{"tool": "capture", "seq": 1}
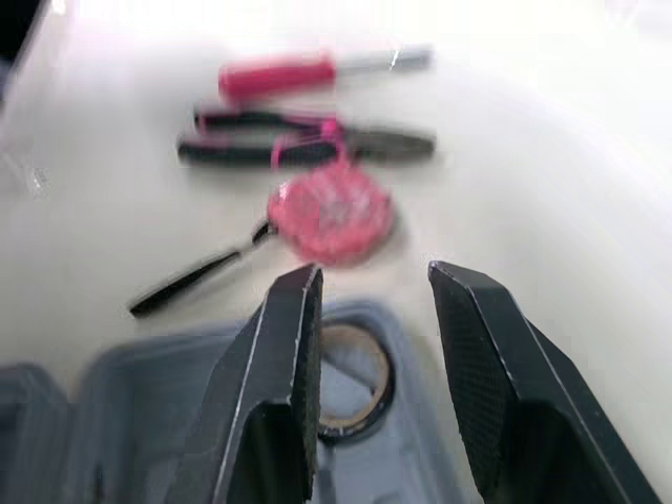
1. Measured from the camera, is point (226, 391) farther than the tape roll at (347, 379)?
No.
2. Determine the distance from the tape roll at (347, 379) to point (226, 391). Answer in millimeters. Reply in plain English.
About 96mm apart.
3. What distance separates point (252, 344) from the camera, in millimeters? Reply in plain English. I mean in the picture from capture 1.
Roughly 66mm.
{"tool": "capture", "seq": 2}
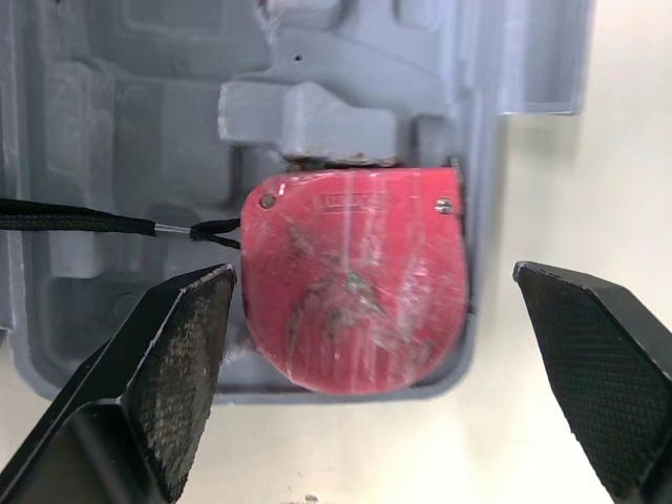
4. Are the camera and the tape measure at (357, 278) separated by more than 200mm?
No.
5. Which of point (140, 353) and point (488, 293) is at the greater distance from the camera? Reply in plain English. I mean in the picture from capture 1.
The more distant is point (140, 353).
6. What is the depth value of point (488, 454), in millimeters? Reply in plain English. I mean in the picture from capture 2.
129mm or so.
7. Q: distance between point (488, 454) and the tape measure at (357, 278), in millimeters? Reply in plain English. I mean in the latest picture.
It comes to 78mm.
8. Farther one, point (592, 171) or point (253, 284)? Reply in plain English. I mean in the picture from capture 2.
Point (592, 171) is further.
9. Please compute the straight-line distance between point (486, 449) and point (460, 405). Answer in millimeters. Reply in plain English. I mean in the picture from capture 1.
The distance is about 13mm.
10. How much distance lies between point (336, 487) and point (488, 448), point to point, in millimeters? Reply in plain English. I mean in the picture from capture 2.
My estimate is 50mm.
